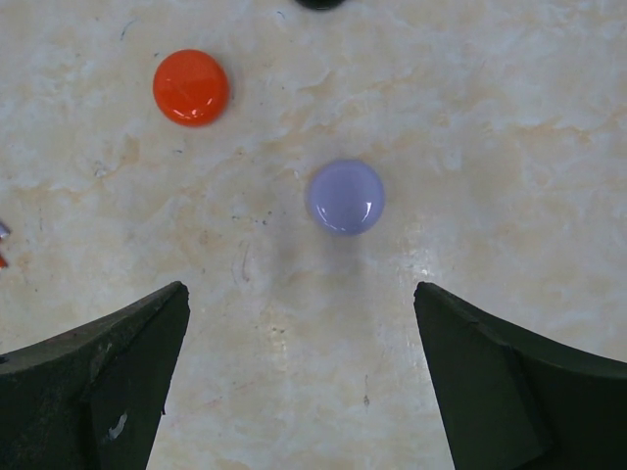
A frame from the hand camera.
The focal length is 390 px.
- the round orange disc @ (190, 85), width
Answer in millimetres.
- 48mm
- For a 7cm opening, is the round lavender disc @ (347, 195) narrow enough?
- Yep
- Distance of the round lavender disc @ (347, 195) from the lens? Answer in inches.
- 9.4in
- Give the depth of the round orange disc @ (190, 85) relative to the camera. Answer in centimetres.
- 24.2cm
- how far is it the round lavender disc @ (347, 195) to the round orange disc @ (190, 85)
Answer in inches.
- 4.8in
